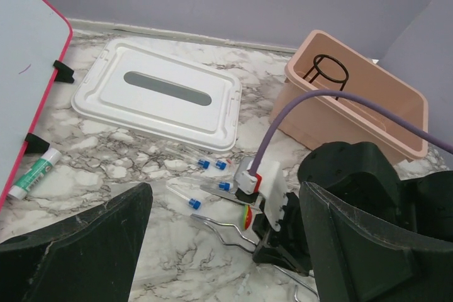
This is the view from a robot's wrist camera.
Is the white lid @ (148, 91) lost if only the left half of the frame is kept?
no

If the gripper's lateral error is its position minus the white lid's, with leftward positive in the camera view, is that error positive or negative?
negative

